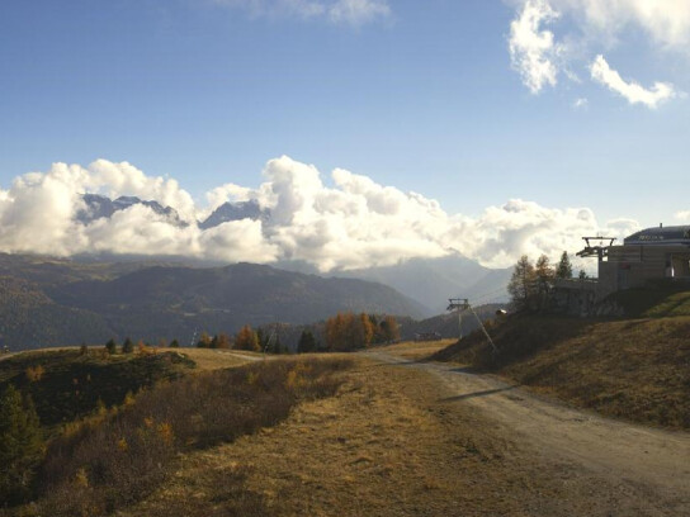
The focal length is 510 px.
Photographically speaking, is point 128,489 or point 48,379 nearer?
point 128,489

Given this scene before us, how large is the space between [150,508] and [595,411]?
23.7 metres

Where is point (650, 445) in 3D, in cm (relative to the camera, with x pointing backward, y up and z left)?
(-2142, -793, -1291)

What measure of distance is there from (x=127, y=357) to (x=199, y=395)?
4923cm

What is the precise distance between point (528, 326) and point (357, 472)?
4023cm

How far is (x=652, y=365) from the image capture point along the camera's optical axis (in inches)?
1258

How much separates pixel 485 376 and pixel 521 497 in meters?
28.4

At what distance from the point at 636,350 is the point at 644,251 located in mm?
25263

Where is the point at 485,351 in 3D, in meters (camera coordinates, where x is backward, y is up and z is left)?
(-54.30, -10.03, -15.04)

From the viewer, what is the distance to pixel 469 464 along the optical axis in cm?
1964

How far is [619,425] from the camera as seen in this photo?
82.8ft

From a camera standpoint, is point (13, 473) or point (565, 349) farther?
point (565, 349)

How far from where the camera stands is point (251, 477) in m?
18.5

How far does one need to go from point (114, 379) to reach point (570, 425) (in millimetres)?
62482

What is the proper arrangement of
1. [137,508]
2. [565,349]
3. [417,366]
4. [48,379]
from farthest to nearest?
1. [48,379]
2. [417,366]
3. [565,349]
4. [137,508]

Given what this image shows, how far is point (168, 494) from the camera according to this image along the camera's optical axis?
17.0 metres

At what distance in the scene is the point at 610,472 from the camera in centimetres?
1798

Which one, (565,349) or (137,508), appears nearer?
(137,508)

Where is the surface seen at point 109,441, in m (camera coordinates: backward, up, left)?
(-24.74, -8.99, 11.53)

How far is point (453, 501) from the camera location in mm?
16252

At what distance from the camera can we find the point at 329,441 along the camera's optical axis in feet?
76.3

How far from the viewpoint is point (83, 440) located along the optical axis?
2899 cm

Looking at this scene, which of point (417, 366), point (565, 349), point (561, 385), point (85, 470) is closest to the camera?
point (85, 470)
